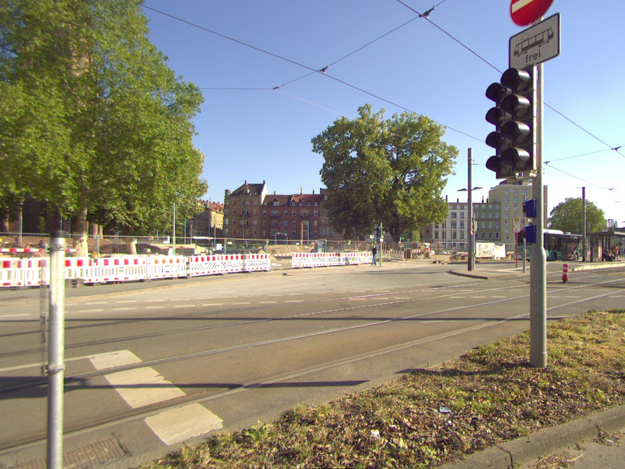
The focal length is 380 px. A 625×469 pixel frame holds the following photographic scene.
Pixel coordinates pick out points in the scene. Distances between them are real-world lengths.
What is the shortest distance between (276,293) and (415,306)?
4379 mm

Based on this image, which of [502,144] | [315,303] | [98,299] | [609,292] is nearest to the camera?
[502,144]

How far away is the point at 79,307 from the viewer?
9219 mm

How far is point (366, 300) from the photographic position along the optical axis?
9.99m

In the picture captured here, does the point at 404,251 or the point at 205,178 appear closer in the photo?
the point at 205,178

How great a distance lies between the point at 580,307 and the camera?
28.3 ft

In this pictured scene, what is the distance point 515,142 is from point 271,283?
466 inches

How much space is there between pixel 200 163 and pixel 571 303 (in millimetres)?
38505

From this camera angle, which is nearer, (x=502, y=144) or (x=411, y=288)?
(x=502, y=144)

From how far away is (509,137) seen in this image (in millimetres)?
4066

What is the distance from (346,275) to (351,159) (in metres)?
33.5

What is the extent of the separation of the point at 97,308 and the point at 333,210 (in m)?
46.7

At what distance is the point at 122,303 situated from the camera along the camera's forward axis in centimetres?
999

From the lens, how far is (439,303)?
31.6 ft

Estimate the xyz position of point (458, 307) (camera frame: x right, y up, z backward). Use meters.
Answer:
(3.38, -1.63, -8.74)

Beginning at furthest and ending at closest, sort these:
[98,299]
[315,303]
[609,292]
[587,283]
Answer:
1. [587,283]
2. [609,292]
3. [98,299]
4. [315,303]

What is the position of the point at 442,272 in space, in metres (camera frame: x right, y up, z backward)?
(6.76, -1.93, -19.63)

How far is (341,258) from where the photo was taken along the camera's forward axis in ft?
105

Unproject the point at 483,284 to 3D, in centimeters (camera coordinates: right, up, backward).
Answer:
(651, -181, -1426)

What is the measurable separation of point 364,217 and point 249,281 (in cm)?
3775

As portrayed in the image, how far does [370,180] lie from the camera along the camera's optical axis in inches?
1902

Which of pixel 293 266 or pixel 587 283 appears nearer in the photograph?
pixel 587 283

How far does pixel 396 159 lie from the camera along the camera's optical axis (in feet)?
175
